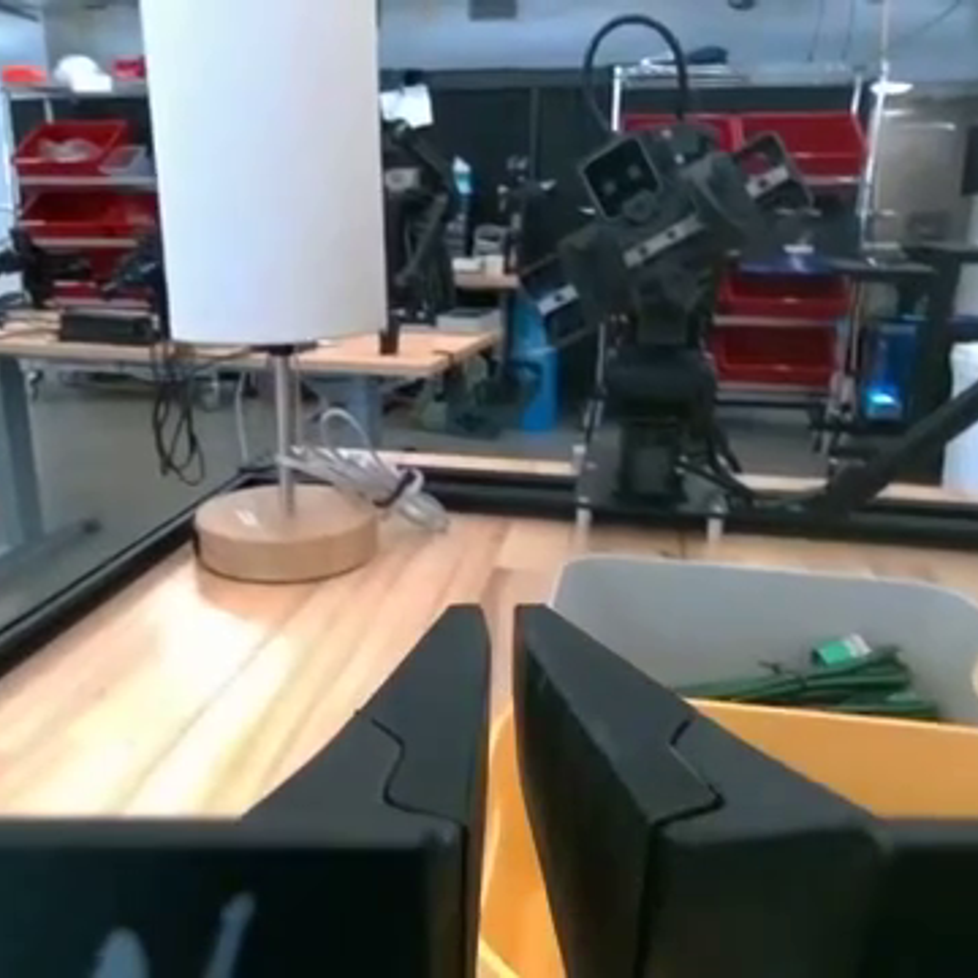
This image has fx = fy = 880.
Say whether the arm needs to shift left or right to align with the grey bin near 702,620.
right

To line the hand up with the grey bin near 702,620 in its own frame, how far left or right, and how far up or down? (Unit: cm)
13.4 right, 16.0 down

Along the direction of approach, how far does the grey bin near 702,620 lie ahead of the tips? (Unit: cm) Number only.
31.1

